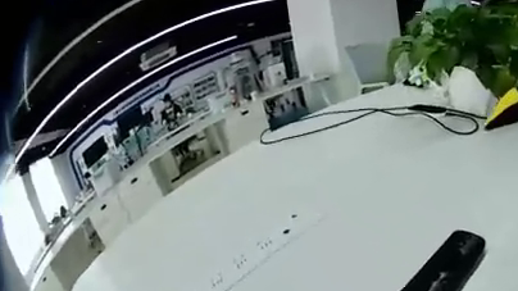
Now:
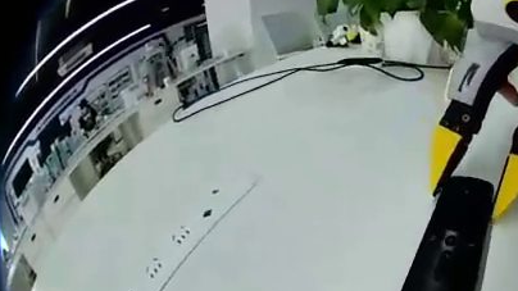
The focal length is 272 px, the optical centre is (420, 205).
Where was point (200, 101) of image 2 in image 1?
[286, 128]
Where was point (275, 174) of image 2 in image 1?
[341, 210]
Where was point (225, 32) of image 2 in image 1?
[310, 55]
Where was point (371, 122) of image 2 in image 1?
[421, 174]
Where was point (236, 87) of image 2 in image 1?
[319, 120]
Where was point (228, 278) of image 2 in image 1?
[296, 277]
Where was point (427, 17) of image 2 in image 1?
[482, 72]
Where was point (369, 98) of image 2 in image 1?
[427, 149]
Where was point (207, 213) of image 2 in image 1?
[285, 231]
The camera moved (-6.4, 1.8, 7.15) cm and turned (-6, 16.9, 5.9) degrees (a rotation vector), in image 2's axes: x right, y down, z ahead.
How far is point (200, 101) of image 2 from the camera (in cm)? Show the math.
Match in image 1: (286, 128)
Lens distortion: too large to triangulate
Depth by eye: about 52.9 cm
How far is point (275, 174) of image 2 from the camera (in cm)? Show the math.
Match in image 1: (341, 210)
Lens distortion: too large to triangulate
Depth by eye: about 24.3 cm
